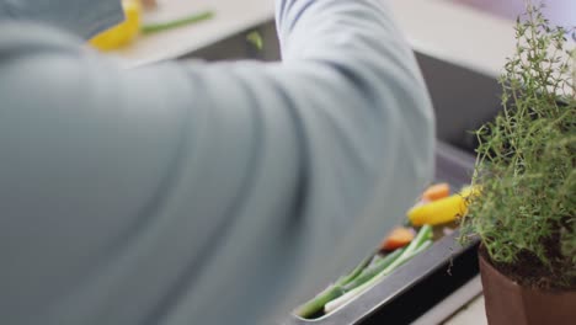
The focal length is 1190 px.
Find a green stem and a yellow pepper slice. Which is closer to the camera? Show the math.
Green stem: at (176, 22), depth ≈ 216.1 cm
Yellow pepper slice: at (442, 209), depth ≈ 171.4 cm
Compare the depths: 171.4 < 216.1
Closer: yellow pepper slice
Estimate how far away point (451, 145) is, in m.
1.854
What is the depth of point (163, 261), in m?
1.033
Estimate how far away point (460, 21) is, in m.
1.971
